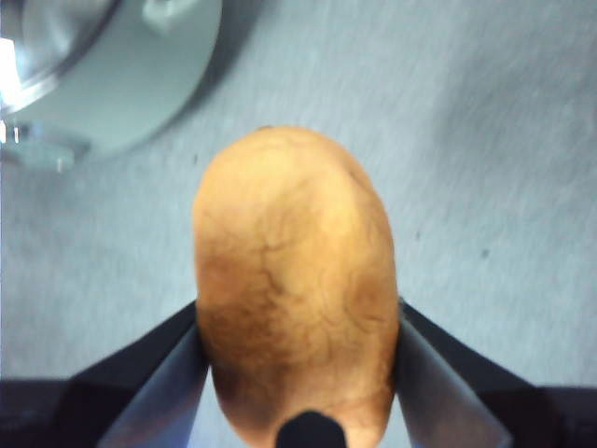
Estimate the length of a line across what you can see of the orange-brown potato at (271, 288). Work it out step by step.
Physical size ≈ 4.8 cm
Edge pixels: (198, 291), (395, 284)
Size in the image = √((395 - 198)² + (291 - 284)²) = 197 px
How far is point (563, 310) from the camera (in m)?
0.329
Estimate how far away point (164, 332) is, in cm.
9.9
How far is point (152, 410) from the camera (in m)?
0.084
